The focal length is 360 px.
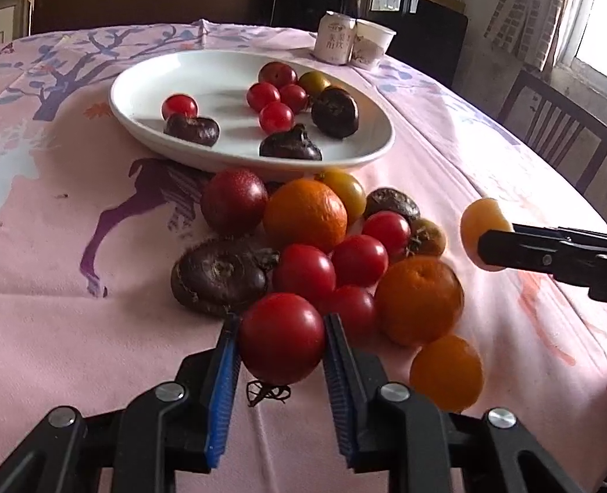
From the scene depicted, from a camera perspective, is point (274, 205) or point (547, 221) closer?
point (274, 205)

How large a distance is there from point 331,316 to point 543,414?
14.8 centimetres

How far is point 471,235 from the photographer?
18.7cm

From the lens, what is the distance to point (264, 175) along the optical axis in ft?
0.734

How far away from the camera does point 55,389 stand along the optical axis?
11.5 cm

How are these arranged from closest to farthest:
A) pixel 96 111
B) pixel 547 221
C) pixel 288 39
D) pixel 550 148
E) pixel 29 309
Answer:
pixel 29 309
pixel 96 111
pixel 547 221
pixel 288 39
pixel 550 148

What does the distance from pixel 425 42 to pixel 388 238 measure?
60.55 inches

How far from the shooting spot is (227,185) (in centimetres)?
19.1

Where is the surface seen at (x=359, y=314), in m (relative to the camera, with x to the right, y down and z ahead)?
(0.025, 0.030, 0.157)

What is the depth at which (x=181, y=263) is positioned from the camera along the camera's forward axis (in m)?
0.159

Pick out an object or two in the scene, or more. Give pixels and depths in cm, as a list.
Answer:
- red tomato [280, 335]: 10.4 cm
- wooden chair [556, 134]: 80.0 cm
- white plate [146, 99]: 28.9 cm

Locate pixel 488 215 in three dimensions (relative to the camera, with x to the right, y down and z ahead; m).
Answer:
(0.104, -0.017, 0.180)

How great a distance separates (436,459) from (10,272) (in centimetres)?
20.6

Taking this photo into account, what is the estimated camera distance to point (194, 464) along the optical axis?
0.063 m

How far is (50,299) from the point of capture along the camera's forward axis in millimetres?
144

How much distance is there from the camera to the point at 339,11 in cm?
113.8

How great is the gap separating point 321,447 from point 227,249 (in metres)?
0.102

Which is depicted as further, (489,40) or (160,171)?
(489,40)
